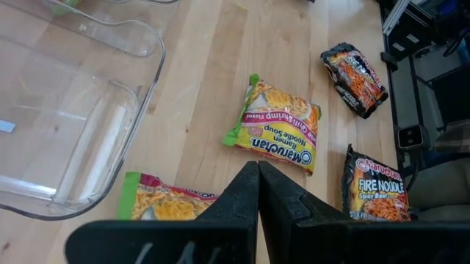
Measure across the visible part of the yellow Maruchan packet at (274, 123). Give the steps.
Physical size ≈ 11.9 cm
Edges: (242, 110), (316, 141)
Size in pixels = √((316 - 242)² + (141 - 110)²) = 80 px
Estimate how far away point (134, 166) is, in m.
0.267
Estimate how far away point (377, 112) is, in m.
0.498
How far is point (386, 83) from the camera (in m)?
0.549
